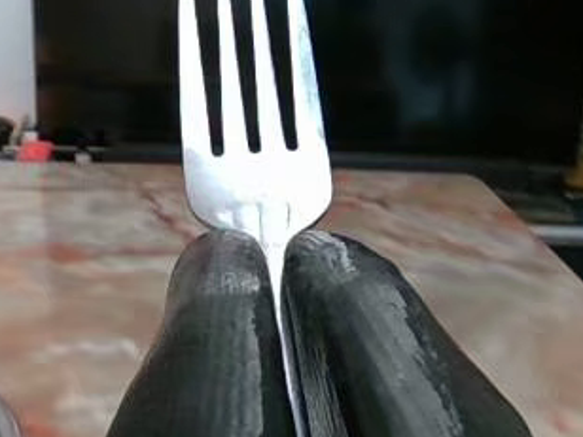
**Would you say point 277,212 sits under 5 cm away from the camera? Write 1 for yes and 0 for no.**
0

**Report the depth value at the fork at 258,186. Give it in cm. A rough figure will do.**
12 cm or so.

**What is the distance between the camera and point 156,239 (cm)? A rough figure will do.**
It's about 65 cm away.

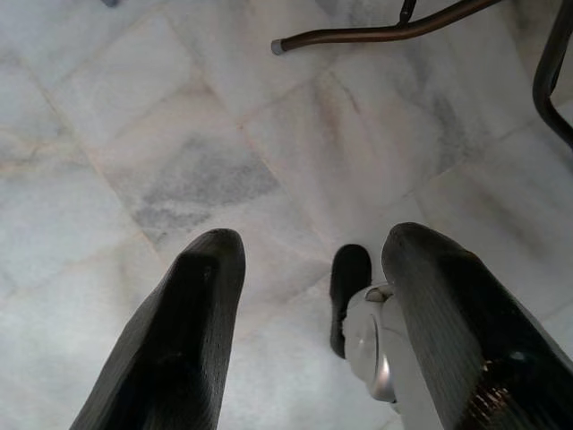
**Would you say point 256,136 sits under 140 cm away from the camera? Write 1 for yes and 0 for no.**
1

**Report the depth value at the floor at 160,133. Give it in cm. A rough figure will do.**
66 cm or so.

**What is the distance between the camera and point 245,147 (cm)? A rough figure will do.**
It's about 67 cm away.

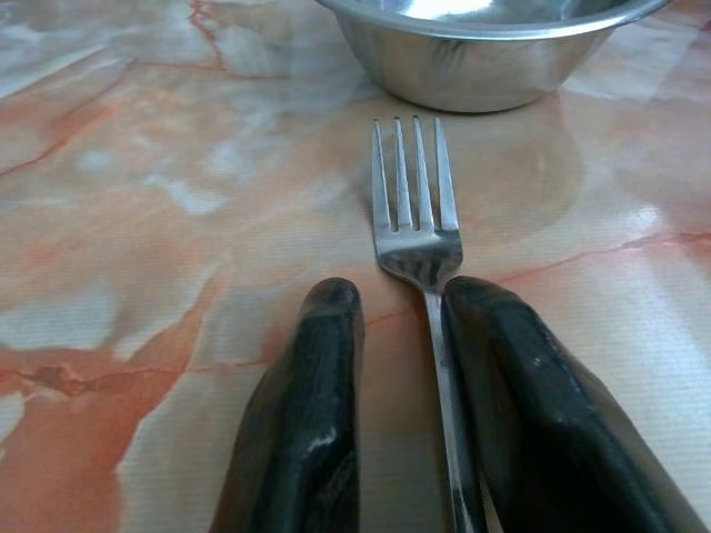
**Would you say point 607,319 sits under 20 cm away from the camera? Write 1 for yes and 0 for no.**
1

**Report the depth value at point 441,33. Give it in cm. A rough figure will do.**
11 cm or so.

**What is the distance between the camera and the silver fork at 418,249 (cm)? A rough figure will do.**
It's about 12 cm away.

